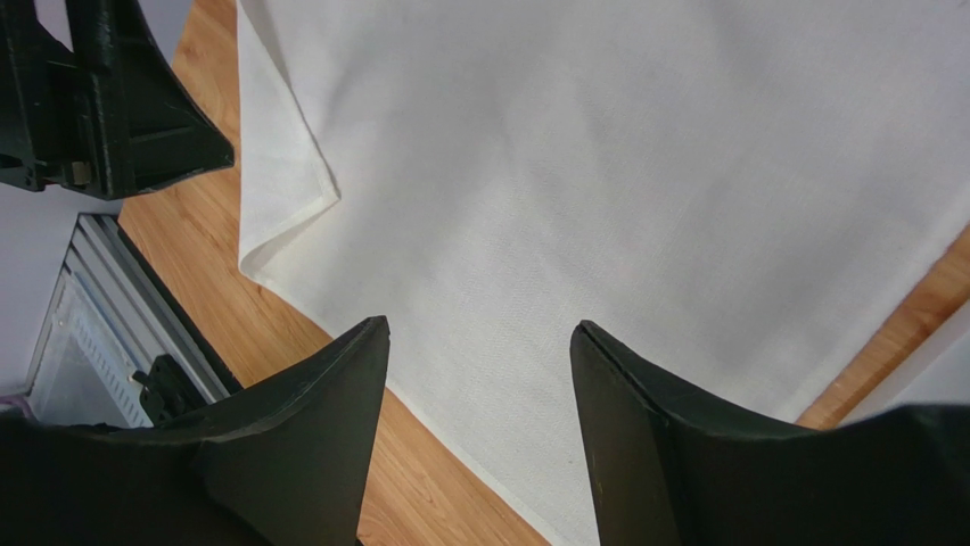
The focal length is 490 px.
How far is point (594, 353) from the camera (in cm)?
11.6
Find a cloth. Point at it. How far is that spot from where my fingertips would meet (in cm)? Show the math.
Where the fingertips would meet: pixel (476, 327), depth ≈ 14.9 cm
Cloth: pixel (668, 170), depth ≈ 25.6 cm
Ahead = object depth - fingertip depth = 25.6 - 14.9 = 10.7 cm
Right of the fingertips ≈ 10.0 cm
Down from the fingertips ≈ -7.0 cm
Distance = sqrt(ahead^2 + right^2 + down^2) = sqrt(10.7^2 + 10.0^2 + (-7.0)^2) = 16.2 cm
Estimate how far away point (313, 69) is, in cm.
37.1
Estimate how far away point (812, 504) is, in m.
0.045
